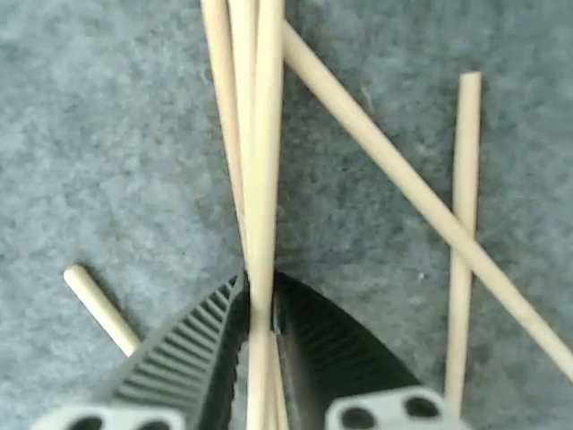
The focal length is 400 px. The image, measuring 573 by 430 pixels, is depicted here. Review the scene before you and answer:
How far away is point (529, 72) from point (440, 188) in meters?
0.035

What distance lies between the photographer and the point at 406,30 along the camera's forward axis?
3.72 inches

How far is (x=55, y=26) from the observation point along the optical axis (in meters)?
0.092

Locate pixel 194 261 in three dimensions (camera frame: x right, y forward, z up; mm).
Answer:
(-26, 118, -13)

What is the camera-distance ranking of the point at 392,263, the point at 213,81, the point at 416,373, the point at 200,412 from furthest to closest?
1. the point at 416,373
2. the point at 392,263
3. the point at 213,81
4. the point at 200,412

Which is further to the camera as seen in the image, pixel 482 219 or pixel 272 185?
pixel 482 219

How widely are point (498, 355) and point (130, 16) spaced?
149 millimetres

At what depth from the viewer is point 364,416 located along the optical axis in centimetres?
7.3

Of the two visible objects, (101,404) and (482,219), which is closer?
(101,404)

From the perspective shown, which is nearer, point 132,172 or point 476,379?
point 132,172

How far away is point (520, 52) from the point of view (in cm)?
9.7

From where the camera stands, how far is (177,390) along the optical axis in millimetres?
82

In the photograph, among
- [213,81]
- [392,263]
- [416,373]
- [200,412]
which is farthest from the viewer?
[416,373]

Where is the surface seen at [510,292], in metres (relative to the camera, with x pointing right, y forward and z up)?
(0.069, 0.123, -0.023)

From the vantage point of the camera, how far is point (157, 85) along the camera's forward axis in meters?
0.098

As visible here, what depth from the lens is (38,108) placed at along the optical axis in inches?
3.91

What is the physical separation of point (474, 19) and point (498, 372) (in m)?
0.115

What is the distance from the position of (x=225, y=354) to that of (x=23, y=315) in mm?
74

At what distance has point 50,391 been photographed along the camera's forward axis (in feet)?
0.457

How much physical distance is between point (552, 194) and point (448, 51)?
0.051 m

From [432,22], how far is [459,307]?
3.22 inches

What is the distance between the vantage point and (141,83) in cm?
9.8

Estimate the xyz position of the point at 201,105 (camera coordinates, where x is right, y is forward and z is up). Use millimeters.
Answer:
(-21, 100, 27)
